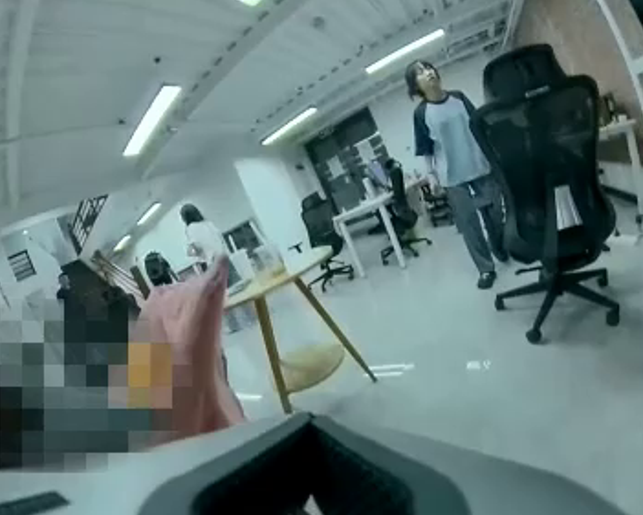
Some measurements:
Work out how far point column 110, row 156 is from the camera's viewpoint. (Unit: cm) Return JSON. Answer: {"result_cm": 296.4}
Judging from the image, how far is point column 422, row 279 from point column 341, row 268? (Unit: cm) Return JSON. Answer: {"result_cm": 119.6}
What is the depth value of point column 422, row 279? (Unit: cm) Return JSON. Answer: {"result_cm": 226.6}
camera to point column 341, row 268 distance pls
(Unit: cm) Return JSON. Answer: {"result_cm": 329.0}
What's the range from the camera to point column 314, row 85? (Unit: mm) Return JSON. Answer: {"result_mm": 3991}
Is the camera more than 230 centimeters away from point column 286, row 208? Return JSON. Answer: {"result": true}
